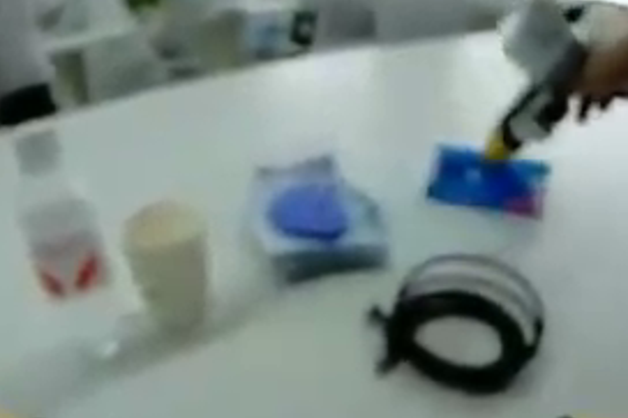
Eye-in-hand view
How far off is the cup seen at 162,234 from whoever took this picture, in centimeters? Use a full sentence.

The cup seen at 162,234 has a depth from the camera of 34.7 centimeters.

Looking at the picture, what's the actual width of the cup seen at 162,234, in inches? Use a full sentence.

The cup seen at 162,234 measures 2.2 inches across.

